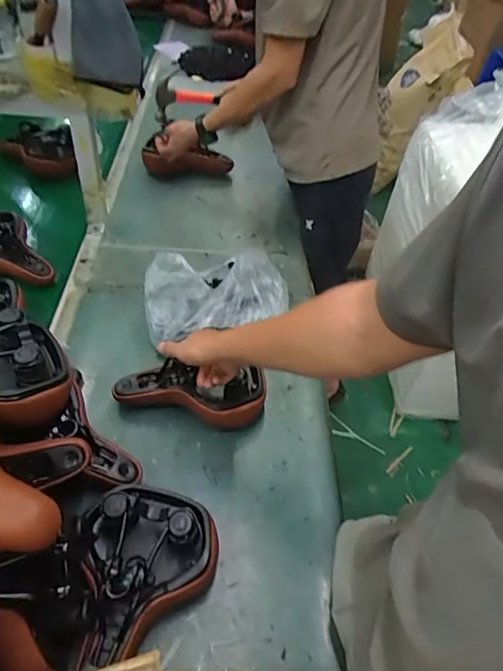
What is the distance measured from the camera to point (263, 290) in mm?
996

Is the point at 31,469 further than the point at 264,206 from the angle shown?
No

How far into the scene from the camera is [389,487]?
4.868 feet

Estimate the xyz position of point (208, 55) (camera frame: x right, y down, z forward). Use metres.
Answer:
(-0.201, -1.294, 2.220)

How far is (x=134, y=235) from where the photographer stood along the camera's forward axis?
48.27 inches

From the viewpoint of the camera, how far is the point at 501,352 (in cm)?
27.7

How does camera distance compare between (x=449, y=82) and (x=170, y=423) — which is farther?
(x=449, y=82)

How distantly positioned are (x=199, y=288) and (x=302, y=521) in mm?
484

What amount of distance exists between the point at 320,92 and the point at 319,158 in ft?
0.43

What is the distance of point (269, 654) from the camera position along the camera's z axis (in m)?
0.60

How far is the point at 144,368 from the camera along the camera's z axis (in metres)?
1.00

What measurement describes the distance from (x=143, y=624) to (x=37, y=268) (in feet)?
2.65

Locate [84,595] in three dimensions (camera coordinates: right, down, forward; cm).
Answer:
(-19.7, 30.6, 56.5)

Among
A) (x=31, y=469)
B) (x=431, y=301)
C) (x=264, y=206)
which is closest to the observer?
(x=431, y=301)

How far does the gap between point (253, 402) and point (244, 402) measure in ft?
0.05

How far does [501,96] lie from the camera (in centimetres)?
151.9

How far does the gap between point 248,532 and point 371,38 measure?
96.2 cm

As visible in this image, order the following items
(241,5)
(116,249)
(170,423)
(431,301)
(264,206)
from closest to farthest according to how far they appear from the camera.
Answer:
(431,301) < (170,423) < (116,249) < (264,206) < (241,5)

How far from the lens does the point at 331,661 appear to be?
59.9 centimetres

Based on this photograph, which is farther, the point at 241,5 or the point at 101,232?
the point at 241,5

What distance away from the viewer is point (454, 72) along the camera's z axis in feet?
6.78

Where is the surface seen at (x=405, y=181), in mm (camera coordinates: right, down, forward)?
(538, -536, 1675)

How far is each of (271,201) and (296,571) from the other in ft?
3.08
